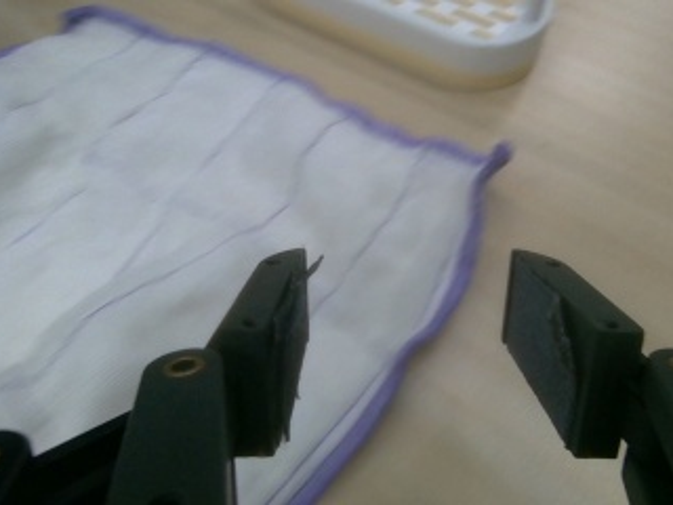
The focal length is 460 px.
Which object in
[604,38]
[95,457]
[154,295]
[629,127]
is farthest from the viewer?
[604,38]

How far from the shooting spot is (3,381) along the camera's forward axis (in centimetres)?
16.2

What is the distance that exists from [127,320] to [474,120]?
0.163 metres

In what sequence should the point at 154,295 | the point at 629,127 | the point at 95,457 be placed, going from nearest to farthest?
1. the point at 95,457
2. the point at 154,295
3. the point at 629,127

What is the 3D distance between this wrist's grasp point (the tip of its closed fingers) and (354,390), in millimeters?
57

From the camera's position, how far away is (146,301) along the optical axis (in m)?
0.172

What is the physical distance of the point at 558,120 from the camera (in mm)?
198

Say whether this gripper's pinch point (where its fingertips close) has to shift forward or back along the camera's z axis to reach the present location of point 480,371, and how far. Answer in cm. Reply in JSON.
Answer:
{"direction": "forward", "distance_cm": 3.9}

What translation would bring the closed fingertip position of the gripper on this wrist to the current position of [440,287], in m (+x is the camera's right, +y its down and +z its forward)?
(0.022, 0.006, 0.054)

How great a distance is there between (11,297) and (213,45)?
14.7 cm

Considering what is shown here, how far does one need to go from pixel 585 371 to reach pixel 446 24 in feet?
0.634

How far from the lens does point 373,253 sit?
0.174m

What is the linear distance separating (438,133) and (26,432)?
0.188 m

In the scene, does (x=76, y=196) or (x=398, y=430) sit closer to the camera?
(x=398, y=430)

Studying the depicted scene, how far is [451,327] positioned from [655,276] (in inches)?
3.12

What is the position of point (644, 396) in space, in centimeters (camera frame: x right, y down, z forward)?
(4.5, 2.1, 6.3)

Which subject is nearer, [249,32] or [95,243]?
[95,243]

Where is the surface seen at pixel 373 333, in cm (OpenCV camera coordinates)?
(1.3, 2.8, 16.0)

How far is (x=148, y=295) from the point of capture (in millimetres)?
173

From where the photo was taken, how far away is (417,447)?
0.466 ft

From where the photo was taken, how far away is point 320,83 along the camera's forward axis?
218mm

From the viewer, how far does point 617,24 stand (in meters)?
0.224

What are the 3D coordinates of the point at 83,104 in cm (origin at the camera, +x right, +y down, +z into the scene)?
(-11.9, -7.0, 22.2)

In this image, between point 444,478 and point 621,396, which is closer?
point 621,396

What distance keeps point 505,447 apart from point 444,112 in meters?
0.140

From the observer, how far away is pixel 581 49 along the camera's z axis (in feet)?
0.713

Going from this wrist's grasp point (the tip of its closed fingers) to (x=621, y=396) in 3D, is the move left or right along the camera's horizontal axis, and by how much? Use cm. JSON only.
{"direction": "right", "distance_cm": 2.8}
